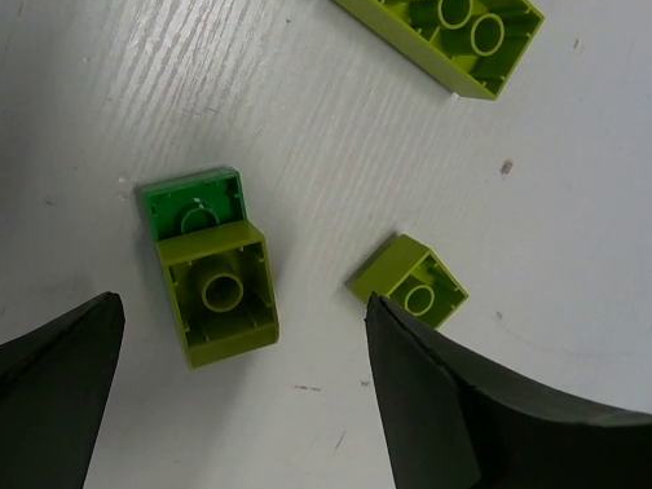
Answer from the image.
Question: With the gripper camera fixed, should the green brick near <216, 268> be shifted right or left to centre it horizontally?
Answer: right

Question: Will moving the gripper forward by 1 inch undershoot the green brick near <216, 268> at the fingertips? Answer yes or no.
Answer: no

